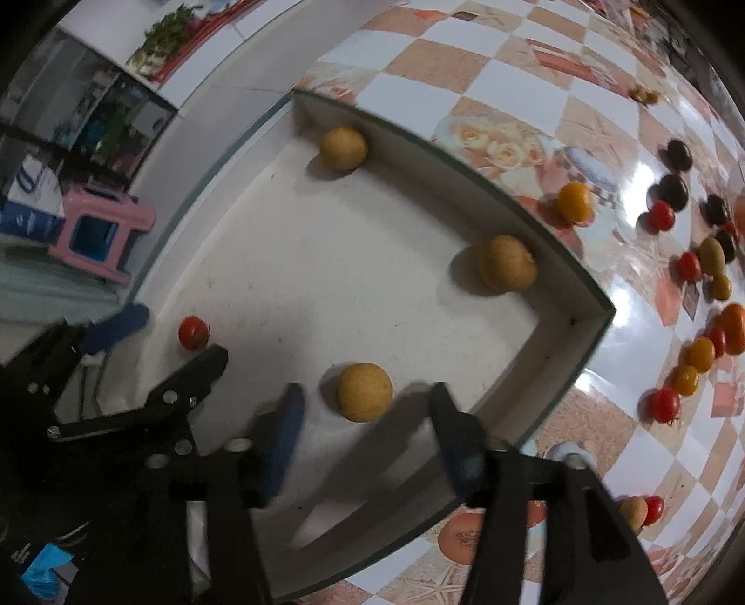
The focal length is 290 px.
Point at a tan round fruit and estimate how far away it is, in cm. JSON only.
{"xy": [364, 392], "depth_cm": 11.2}
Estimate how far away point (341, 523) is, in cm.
13.3
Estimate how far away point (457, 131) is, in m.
0.142
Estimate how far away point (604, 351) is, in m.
0.115
